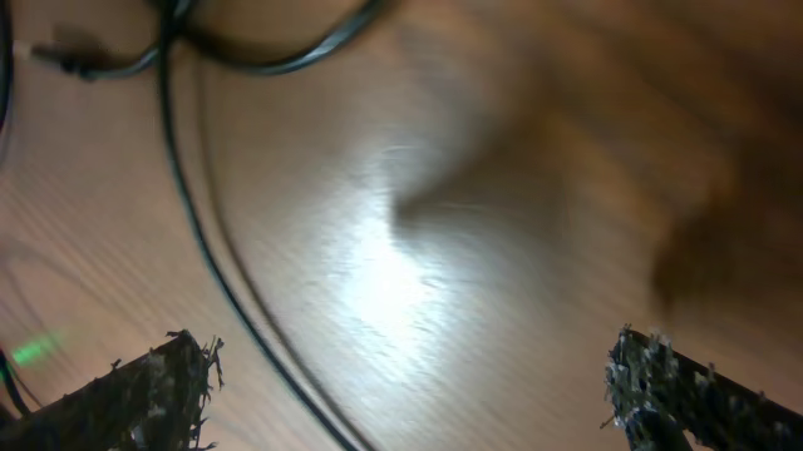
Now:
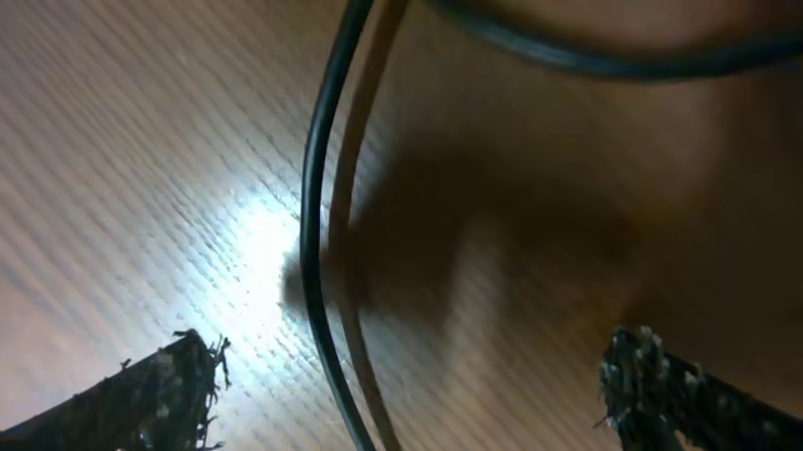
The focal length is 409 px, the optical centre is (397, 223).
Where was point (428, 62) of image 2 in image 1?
[221, 91]
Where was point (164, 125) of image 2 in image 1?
[120, 170]
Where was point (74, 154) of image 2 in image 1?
[87, 200]
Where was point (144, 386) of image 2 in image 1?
on the gripper
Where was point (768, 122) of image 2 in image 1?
[402, 66]
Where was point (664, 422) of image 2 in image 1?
on the gripper
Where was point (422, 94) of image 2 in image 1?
[225, 111]
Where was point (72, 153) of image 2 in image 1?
[86, 200]
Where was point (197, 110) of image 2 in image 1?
[131, 156]
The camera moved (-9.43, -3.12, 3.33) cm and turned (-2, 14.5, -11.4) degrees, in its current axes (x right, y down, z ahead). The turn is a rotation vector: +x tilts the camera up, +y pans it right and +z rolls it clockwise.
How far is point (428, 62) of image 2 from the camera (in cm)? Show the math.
Match in image 1: (221, 91)
Lens distortion: small
Without the rotation = (221, 91) rotated by (2, -14.5, 11.4) degrees = (116, 4)
Shift in x = 116 - 428 = -312 px
Pixels from centre = 116 - 397 = -281 px
Depth = (focal length · move right - pixels from centre · move ahead) / shift = (409 · (-9.43) - (-281) · 3.33) / (-312) = (-3856.87 - (-935.73)) / (-312) = -2921.14 / (-312) = 9.4 cm
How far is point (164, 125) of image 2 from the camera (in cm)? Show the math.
Match in image 1: (120, 170)
Lens distortion: small
Without the rotation = (120, 170) rotated by (2, -14.5, 11.4) degrees = (-46, 61)
Shift in x = -46 - 164 = -210 px
Pixels from centre = -46 - 397 = -443 px
Depth = (focal length · move right - pixels from centre · move ahead) / shift = (409 · (-9.43) - (-443) · 3.33) / (-210) = (-3856.87 - (-1475.19)) / (-210) = -2381.68 / (-210) = 11.3 cm
